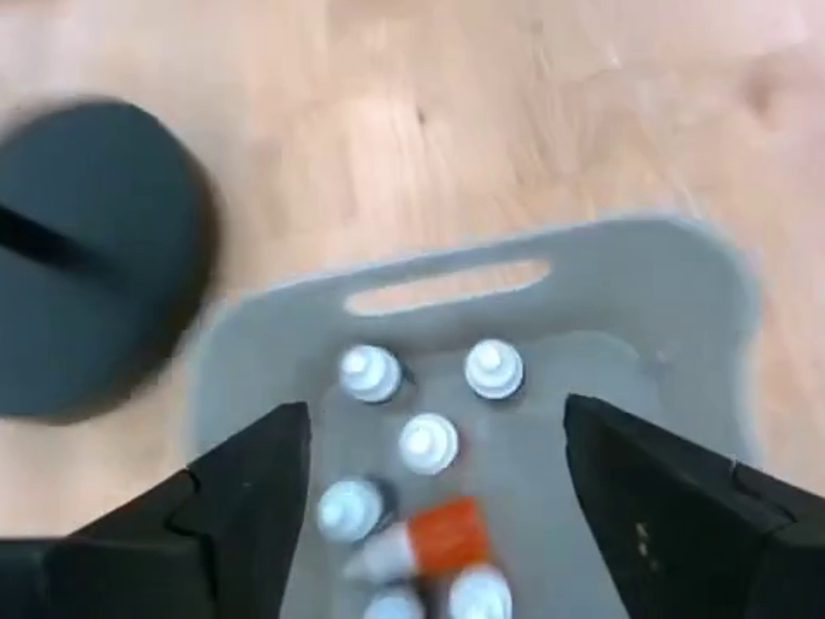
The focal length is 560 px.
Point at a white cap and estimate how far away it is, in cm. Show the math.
Pixel: (494, 363)
Opposite edges: (473, 348), (515, 391)
Apparent size = sqrt((515 - 473)**2 + (391 - 348)**2) = 60 px
Real size ~ 1.8 cm
Depth = focal length * real size / apparent size = 560 * 1.8 / 60 = 16.8 cm
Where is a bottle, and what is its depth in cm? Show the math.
Pixel: (437, 542)
Opposite edges: (344, 571), (483, 525)
Apparent size = sqrt((483 - 344)**2 + (571 - 525)**2) = 146 px
Real size ~ 5.1 cm
Depth = focal length * real size / apparent size = 560 * 5.1 / 146 = 19.6 cm
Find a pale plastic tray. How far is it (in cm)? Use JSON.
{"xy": [631, 325], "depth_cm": 18.3}
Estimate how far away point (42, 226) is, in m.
0.23
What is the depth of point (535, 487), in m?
0.19
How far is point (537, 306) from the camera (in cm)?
19.0
